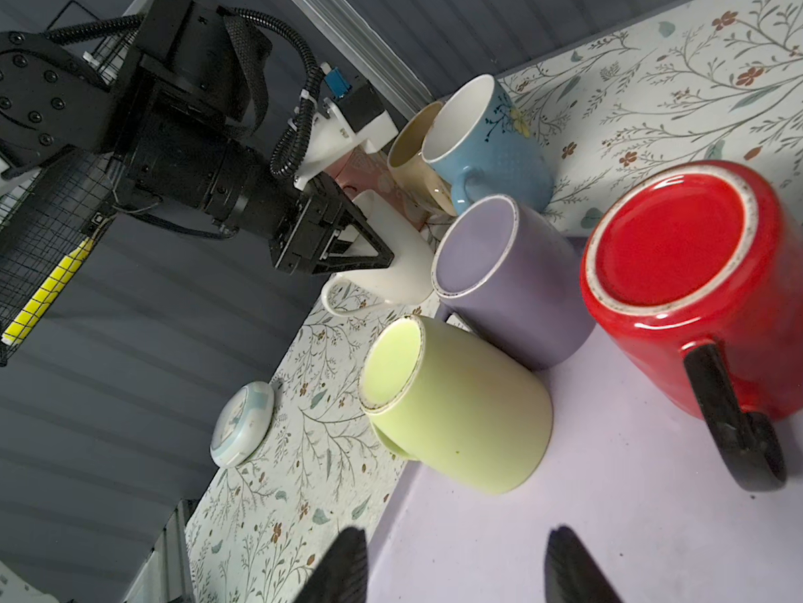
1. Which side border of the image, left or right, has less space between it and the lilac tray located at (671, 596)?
right
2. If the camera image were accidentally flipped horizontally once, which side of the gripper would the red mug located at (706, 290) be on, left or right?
left
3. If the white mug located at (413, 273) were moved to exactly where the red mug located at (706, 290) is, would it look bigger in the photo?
yes
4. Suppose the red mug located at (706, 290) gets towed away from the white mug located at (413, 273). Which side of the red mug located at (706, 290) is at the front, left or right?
right
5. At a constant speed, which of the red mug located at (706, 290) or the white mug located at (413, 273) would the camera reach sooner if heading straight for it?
the red mug
